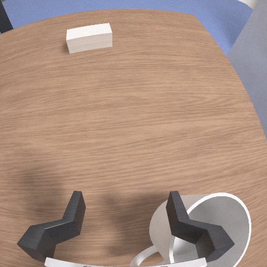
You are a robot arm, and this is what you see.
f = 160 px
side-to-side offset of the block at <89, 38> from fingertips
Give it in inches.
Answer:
Left 2.8 inches
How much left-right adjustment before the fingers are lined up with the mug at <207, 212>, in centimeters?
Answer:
Right 11.4 centimeters
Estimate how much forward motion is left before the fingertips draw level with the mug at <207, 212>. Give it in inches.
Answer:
1.5 inches
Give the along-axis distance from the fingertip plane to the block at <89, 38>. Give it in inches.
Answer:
9.7 inches
